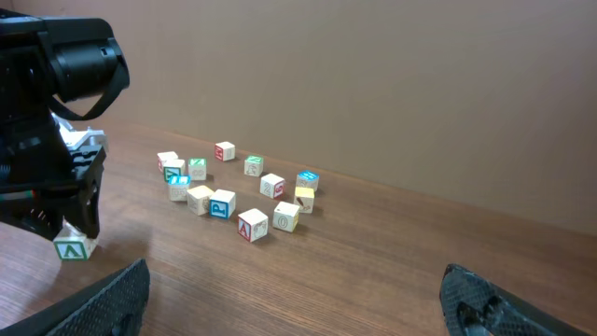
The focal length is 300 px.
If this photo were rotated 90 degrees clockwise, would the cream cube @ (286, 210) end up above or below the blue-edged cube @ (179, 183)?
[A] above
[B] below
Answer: [B] below
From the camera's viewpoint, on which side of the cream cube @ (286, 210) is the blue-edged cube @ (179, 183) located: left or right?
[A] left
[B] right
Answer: [A] left
